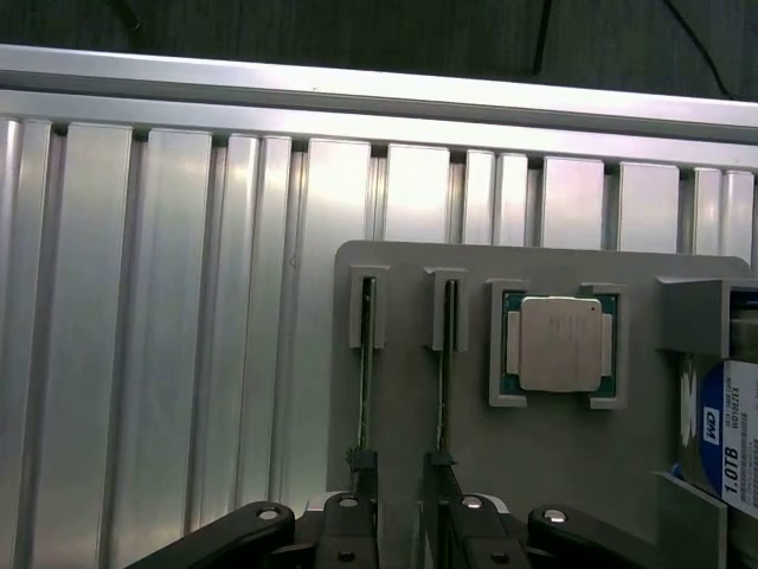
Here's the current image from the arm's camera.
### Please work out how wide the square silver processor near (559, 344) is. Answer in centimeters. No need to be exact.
4 cm

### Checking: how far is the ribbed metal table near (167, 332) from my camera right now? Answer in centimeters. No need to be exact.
23 cm

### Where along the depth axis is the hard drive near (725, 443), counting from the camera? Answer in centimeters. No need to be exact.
19 cm

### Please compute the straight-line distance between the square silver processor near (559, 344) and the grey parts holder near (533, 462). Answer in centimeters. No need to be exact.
6 cm

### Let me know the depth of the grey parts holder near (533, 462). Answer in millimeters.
222 mm

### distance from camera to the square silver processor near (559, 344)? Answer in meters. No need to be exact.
0.21 m

